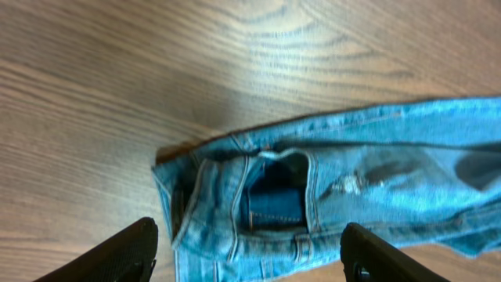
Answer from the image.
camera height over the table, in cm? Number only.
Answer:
23.2
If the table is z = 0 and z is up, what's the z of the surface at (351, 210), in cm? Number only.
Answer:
2.2
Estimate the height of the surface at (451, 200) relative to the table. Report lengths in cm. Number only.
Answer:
1.8
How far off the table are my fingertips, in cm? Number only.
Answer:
15.6
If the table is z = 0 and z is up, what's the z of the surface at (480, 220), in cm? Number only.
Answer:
1.8
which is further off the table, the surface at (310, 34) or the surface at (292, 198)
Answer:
surface at (292, 198)
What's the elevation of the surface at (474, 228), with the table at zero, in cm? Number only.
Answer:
2.2
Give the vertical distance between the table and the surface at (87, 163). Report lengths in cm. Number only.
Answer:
0.0
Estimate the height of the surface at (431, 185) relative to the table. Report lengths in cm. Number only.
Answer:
1.7
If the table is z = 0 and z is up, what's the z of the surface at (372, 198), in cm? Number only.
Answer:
1.8
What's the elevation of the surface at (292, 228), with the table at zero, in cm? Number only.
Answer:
3.3
